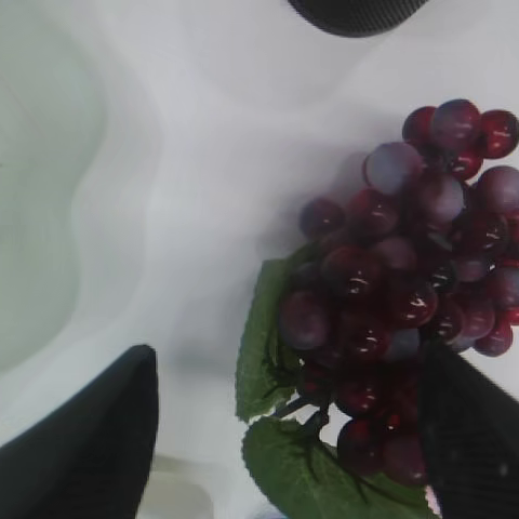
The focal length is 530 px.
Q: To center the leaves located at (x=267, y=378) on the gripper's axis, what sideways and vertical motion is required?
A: 0.7 cm to the left; 3.7 cm down.
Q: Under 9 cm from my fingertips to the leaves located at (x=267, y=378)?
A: Yes.
